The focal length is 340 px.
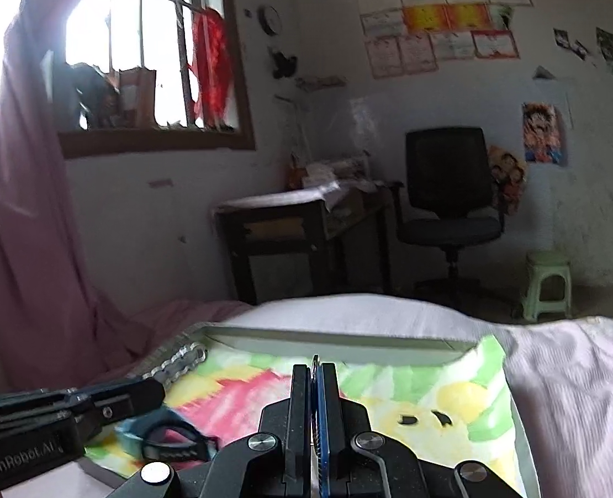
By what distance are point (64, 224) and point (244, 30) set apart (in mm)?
1346

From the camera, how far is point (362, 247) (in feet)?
6.995

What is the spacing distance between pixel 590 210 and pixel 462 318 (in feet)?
6.120

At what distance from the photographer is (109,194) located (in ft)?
2.519

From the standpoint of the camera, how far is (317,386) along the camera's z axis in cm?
10.7

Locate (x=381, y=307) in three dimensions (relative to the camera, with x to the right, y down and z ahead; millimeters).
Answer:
(116, 90, 510)

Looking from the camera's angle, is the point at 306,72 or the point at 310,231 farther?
the point at 306,72

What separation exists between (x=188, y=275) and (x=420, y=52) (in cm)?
184.2

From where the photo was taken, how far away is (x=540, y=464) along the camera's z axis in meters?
0.186

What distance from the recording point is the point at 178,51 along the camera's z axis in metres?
1.129

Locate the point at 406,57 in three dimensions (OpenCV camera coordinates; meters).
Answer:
(0.610, -1.206, 1.799)

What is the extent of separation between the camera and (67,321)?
1.702 feet

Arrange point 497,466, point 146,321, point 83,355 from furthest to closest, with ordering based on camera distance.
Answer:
point 146,321 → point 83,355 → point 497,466

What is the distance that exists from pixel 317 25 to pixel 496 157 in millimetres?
1439

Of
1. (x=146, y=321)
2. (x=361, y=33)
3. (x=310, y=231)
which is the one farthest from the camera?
(x=361, y=33)

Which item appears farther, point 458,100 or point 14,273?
point 458,100

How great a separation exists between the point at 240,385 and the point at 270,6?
2.037 m

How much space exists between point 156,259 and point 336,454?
944mm

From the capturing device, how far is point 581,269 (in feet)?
5.326

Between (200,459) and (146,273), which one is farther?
(146,273)

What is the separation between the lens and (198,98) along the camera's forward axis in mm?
1223

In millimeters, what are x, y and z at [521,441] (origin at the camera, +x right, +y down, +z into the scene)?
(159, 136, 181)

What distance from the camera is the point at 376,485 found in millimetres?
61
